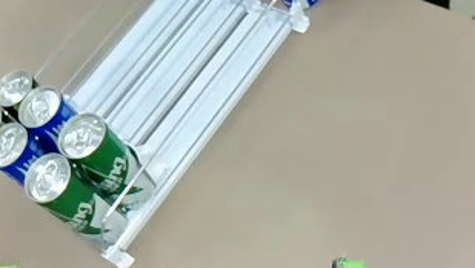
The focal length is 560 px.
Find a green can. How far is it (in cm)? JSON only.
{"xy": [108, 162], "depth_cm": 54.7}
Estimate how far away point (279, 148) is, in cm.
62.1
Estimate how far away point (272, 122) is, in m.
0.642
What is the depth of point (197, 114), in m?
0.674
